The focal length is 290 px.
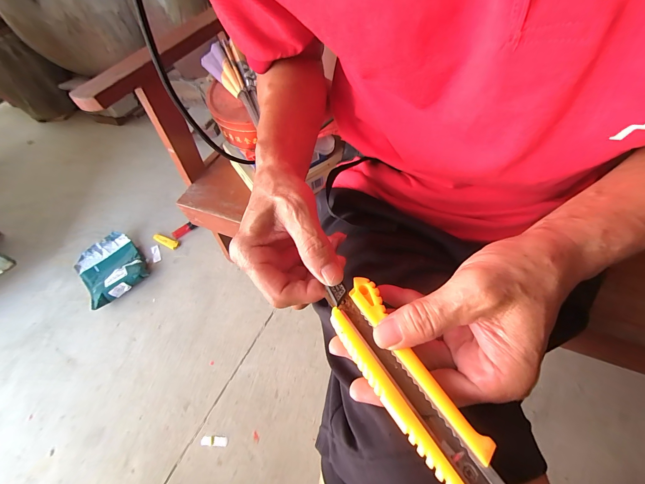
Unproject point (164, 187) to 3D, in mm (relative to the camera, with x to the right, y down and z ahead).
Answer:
(-766, -263, 1380)

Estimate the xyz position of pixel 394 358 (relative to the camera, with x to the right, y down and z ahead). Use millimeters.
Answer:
(45, 73, 179)

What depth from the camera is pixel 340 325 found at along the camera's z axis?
196 mm

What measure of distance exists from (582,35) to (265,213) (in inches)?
8.50

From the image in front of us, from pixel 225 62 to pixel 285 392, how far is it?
2.532 ft

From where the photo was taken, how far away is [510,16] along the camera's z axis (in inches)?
6.08

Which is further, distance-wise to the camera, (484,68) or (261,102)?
(261,102)

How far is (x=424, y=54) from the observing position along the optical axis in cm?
20.1

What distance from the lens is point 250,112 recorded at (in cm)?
50.2

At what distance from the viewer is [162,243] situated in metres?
1.081

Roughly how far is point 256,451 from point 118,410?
15.64 inches

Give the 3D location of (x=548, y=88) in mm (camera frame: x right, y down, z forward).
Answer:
(138, -94, 175)

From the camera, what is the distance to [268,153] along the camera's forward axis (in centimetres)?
27.0

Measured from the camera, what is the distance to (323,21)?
0.680ft

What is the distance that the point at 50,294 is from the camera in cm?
97.4

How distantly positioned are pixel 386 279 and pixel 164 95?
2.127 feet

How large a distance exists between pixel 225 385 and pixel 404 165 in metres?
0.746

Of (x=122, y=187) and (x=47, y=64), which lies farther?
(x=47, y=64)

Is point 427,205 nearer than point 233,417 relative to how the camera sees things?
Yes

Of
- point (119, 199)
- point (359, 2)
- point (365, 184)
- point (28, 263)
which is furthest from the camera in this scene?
point (119, 199)

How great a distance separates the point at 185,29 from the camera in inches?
50.68

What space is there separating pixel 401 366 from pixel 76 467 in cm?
94.0

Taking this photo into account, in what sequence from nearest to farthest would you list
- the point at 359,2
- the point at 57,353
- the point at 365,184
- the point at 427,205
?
the point at 359,2 → the point at 427,205 → the point at 365,184 → the point at 57,353
